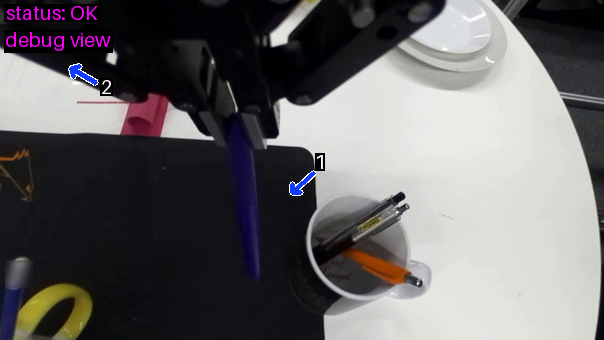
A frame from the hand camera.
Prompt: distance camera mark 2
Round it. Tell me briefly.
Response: Close to 11 centimetres.

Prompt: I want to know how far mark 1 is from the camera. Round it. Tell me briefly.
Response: That's 40 centimetres.

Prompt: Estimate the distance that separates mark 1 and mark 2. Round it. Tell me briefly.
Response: Straight line: 31 centimetres.

